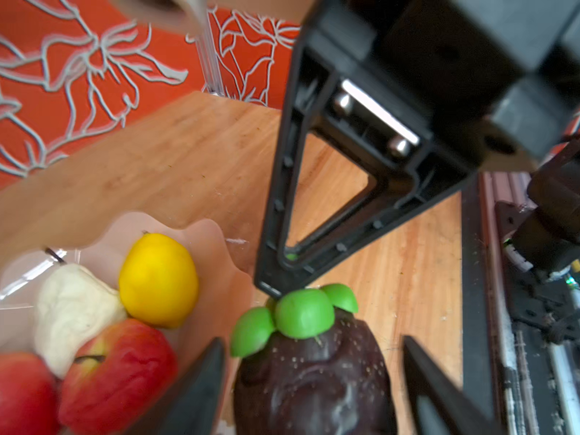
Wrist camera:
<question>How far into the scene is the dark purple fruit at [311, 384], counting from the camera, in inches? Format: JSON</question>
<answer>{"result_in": 2.9}</answer>
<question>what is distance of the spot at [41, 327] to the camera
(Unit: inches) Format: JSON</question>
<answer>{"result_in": 8.6}</answer>
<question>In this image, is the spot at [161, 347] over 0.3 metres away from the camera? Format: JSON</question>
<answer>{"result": false}</answer>
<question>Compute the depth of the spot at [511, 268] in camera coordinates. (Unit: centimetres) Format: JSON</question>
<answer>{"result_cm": 29.4}</answer>
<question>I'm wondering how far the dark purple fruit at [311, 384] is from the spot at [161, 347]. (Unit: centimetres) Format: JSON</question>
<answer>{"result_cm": 18.7}</answer>
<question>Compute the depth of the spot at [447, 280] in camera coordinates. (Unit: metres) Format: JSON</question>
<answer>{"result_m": 0.293}</answer>
